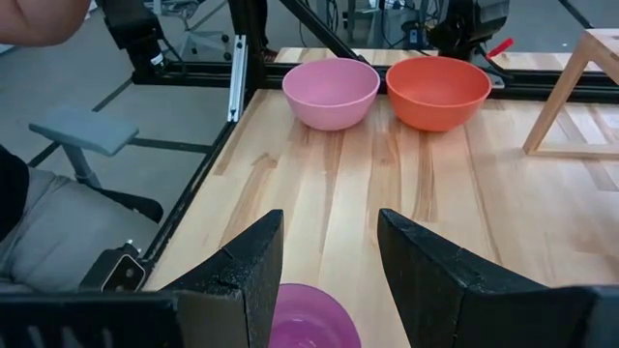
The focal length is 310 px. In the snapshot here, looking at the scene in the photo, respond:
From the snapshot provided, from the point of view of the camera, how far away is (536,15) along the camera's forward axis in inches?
117.92

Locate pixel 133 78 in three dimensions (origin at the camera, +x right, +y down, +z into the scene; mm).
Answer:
(-368, -200, 668)

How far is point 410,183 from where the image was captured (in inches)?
16.64

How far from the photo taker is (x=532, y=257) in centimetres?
33.5

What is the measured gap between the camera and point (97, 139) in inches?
27.02

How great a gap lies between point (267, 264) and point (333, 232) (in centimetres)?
30.7

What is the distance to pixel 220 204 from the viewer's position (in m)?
0.419

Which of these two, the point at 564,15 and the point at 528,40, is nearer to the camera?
the point at 528,40

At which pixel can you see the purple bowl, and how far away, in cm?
[305,319], 30.5 cm

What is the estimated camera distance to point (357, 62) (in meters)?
0.527

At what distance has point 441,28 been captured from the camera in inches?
19.90

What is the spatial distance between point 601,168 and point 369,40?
240.0cm

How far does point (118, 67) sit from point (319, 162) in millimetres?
2779

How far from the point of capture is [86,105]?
2.166m

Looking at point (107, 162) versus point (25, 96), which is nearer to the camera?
point (107, 162)

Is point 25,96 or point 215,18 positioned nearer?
point 25,96

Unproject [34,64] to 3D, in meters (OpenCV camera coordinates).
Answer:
(-2.398, -0.953, 2.748)

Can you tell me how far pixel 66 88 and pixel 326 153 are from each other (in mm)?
2726
